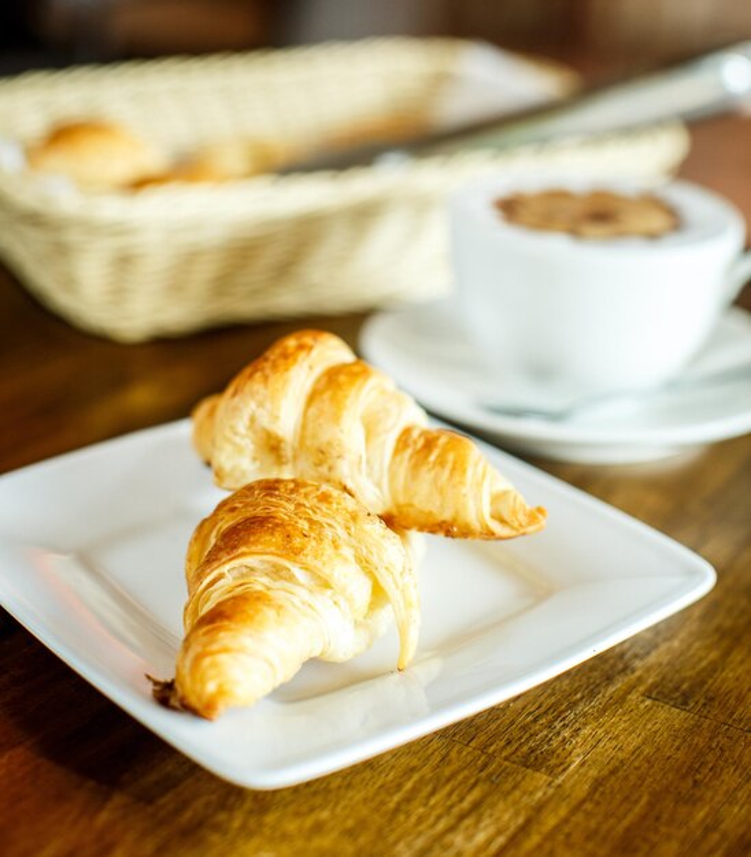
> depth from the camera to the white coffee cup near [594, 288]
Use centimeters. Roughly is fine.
59 centimetres.
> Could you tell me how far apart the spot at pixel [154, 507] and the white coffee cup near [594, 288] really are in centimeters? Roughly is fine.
17 centimetres.
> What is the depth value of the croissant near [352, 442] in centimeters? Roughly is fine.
49 centimetres.
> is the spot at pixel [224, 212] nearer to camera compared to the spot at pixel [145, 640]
No.
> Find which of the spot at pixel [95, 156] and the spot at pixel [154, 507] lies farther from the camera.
The spot at pixel [95, 156].
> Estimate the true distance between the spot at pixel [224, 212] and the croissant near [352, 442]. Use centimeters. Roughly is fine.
17 centimetres.
